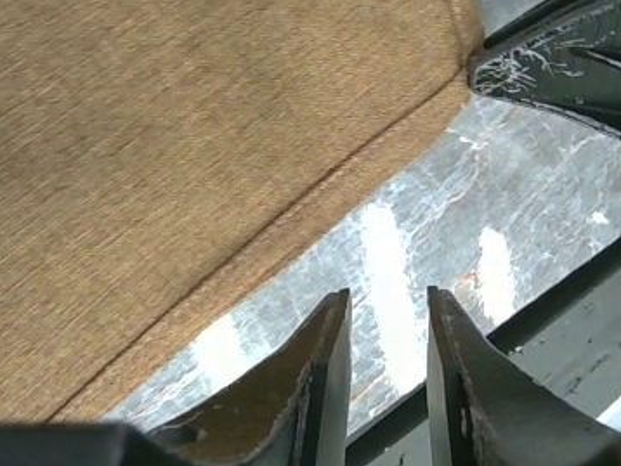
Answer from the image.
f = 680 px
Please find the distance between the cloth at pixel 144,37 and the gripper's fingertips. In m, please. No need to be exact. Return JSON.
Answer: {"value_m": 0.09}
